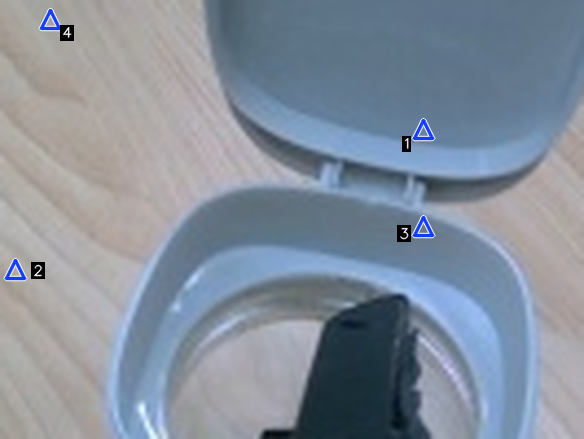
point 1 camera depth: 19.4 centimeters.
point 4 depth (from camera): 40.0 centimeters.
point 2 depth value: 31.3 centimeters.
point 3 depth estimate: 18.6 centimeters.
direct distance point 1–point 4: 24.5 centimeters.
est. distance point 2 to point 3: 16.9 centimeters.
